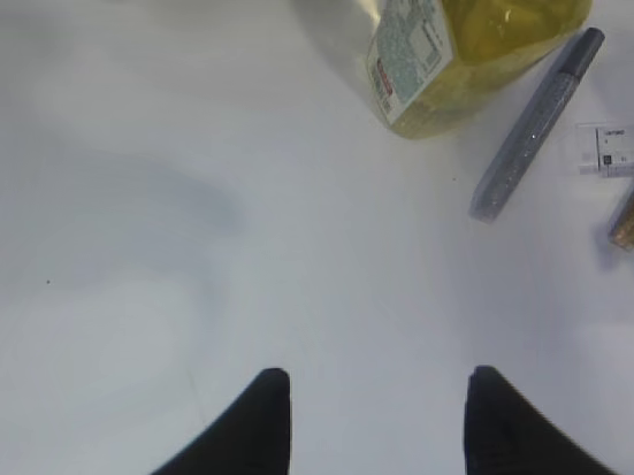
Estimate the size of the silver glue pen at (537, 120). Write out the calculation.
Real size ≈ 12.9 cm
Edge pixels: (477, 217), (595, 29)
Size in pixels = sqrt((595 - 477)^2 + (217 - 29)^2) = 222 px
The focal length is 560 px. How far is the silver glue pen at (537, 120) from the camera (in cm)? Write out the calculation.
Distance from the camera = focal length * real size / size in pixels = 560 * 12.9 / 222 = 32.5 cm
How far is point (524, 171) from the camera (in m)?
0.324
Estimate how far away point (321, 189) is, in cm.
31.4
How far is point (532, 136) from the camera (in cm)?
32.5
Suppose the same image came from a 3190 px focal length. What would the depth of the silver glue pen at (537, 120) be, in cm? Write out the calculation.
Distance from the camera = focal length * real size / size in pixels = 3190 * 12.9 / 222 = 185.4 cm
